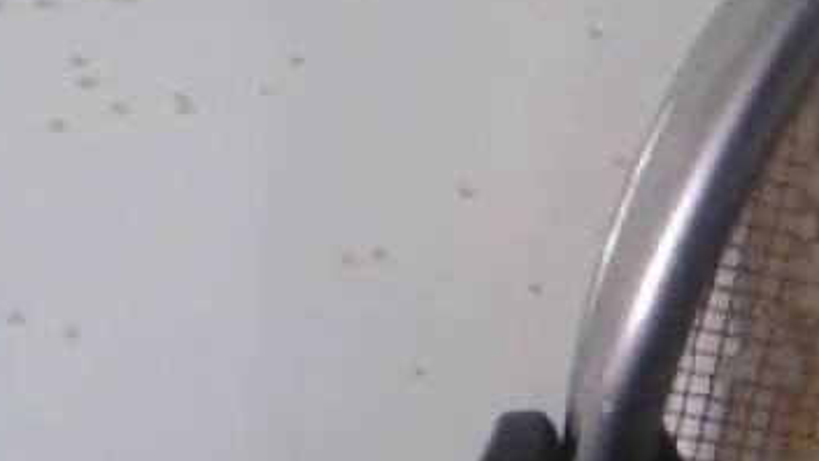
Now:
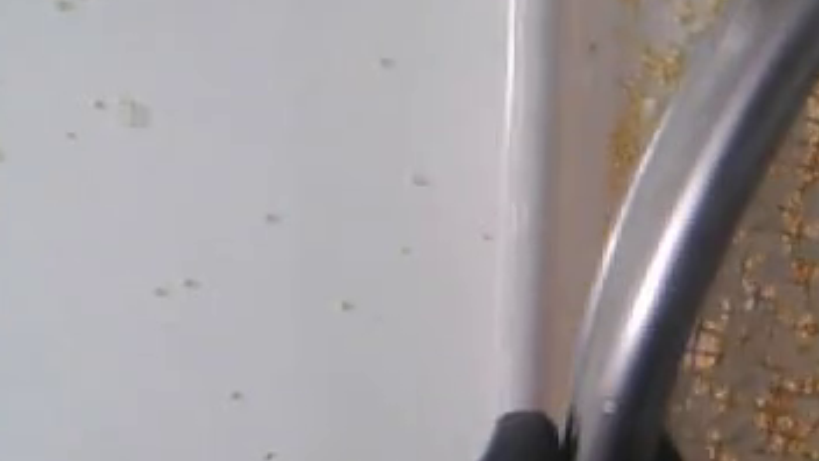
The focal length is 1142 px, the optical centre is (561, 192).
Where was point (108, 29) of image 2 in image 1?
out of view
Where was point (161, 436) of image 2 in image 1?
[326, 403]
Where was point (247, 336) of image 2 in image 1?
[419, 308]
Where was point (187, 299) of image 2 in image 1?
[361, 266]
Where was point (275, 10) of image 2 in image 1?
out of view
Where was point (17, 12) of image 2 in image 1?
out of view
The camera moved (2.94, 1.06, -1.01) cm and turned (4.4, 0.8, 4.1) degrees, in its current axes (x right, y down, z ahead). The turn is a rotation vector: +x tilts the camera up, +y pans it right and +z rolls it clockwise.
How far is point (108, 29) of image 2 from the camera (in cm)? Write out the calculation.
In image 1: out of view, so can't triangulate
Depth ≈ 18.8 cm
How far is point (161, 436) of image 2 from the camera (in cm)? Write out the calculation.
In image 1: (326, 403)
Lens distortion: small
Without the rotation = (326, 403) rotated by (-4.4, -0.8, -4.1) degrees = (324, 513)
Shift in x = 324 - 161 = 163 px
Pixels from centre = 324 - 561 = -237 px
Depth = (focal length * move right - pixels from centre * move ahead) / shift = (1142 * 2.94 - (-237) * (-1.01)) / 163 = (3357.48 - 239.37) / 163 = 3118.11 / 163 = 19.1 cm
